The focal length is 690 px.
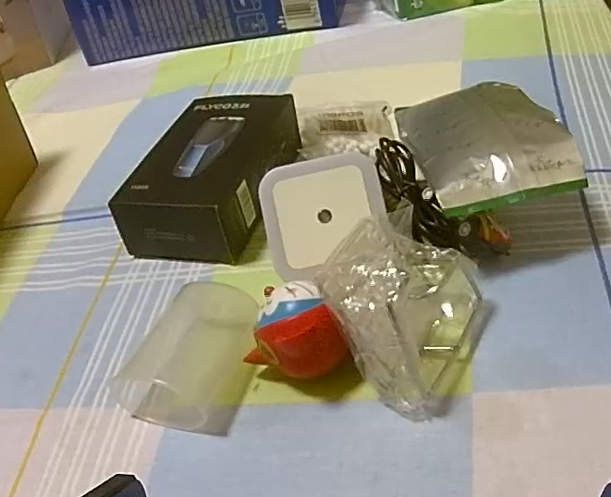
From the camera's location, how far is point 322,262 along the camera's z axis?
0.365 metres

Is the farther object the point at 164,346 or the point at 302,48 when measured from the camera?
the point at 302,48

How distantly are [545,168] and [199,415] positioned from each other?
216 mm

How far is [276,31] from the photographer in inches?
26.39

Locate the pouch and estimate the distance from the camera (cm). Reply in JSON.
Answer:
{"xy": [492, 149], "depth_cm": 35.5}

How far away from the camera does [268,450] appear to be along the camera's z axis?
1.002ft

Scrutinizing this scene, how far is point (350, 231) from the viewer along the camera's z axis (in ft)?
1.163

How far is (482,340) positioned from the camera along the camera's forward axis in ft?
1.084

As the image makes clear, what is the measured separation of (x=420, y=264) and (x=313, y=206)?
7.8 centimetres

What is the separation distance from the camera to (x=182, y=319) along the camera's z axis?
14.94 inches

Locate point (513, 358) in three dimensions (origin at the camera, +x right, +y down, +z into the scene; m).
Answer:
(0.099, 0.052, 0.317)

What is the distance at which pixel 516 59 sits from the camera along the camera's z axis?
21.63 inches

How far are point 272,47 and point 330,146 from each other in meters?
0.238

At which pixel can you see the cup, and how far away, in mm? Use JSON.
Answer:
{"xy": [191, 362], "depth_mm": 357}

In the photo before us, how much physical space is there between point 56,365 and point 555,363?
0.895ft

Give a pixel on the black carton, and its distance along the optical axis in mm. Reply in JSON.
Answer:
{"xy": [214, 181], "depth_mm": 410}

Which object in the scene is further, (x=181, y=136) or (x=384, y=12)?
(x=384, y=12)

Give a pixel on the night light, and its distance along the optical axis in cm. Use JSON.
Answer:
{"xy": [321, 216], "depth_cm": 36.9}

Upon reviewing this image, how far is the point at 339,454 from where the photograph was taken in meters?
0.296

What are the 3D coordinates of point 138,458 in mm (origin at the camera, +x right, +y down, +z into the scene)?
(-82, 99, 317)

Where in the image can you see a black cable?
(422, 195)

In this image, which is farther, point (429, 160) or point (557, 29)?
point (557, 29)
